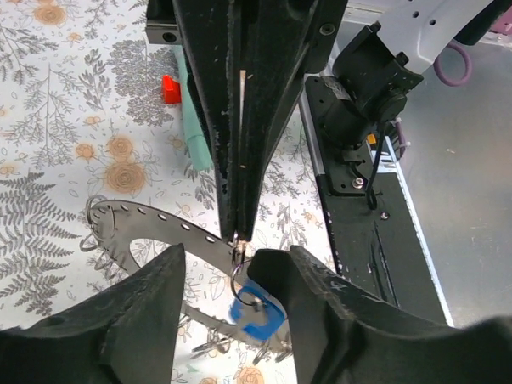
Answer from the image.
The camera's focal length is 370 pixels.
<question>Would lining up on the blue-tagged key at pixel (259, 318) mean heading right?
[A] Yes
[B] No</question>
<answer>[A]</answer>
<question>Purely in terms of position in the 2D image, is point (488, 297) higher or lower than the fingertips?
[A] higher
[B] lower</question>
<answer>[B]</answer>
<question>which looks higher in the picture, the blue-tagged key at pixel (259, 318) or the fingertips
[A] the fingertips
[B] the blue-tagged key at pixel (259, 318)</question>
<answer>[A]</answer>
